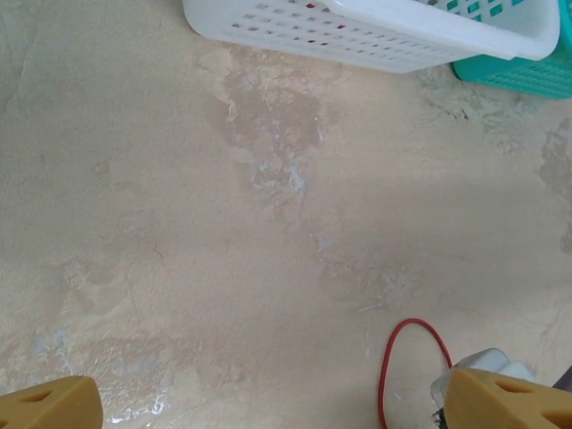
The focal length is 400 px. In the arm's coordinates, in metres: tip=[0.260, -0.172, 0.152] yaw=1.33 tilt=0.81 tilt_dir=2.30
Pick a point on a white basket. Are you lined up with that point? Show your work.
White basket: pixel (424, 25)
Going straight down, the gripper lands at: (135, 349)
Error right in the image: about 0.103 m
Error up in the image: about 0.158 m
Image right, in the arm's axes = (cos(yaw), sin(yaw)) = (cos(1.33), sin(1.33)) = (0.238, 0.971)
Image up, in the arm's axes = (-sin(yaw), cos(yaw)) = (-0.971, 0.238)
Move = error right * image right + error up * image up = 0.103 * (0.238, 0.971) + 0.158 * (-0.971, 0.238) = (-0.129, 0.138) m
Target = tip + move = (0.260, -0.172) + (-0.129, 0.138) = (0.131, -0.034) m
Length of the move = sqrt((-0.129)^2 + 0.138^2) = 0.189 m
Lined up (within 0.02 m)? 0.189 >= 0.02, so no
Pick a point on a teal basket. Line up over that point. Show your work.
Teal basket: pixel (568, 74)
Going straight down, the gripper lands at: (135, 349)
Error right in the image: about 0.339 m
Error up in the image: about 0.229 m
Image right, in the arm's axes = (cos(yaw), sin(yaw)) = (cos(1.33), sin(1.33)) = (0.238, 0.971)
Image up, in the arm's axes = (-sin(yaw), cos(yaw)) = (-0.971, 0.238)
Move = error right * image right + error up * image up = 0.339 * (0.238, 0.971) + 0.229 * (-0.971, 0.238) = (-0.142, 0.384) m
Target = tip + move = (0.260, -0.172) + (-0.142, 0.384) = (0.118, 0.212) m
Length of the move = sqrt((-0.142)^2 + 0.384^2) = 0.409 m
Lined up before the move (within 0.02 m)? 0.409 >= 0.02, so no
